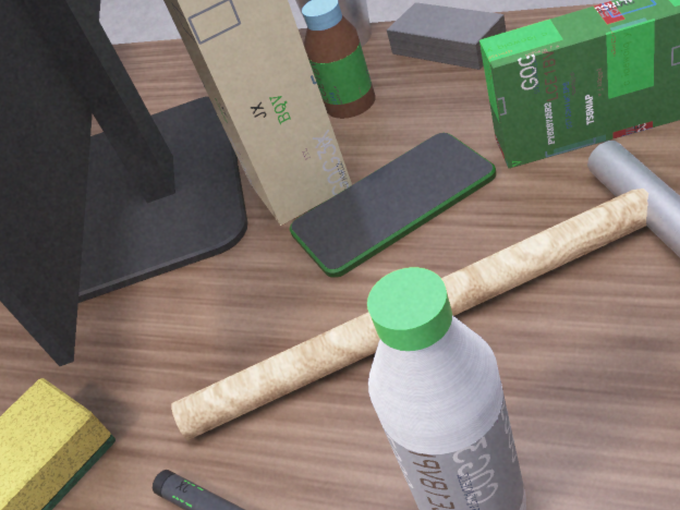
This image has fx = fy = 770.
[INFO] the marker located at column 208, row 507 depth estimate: 0.423 meters
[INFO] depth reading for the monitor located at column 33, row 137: 0.458 meters
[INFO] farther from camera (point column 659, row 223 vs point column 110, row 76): Point column 110, row 76
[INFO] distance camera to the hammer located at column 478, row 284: 0.471 meters
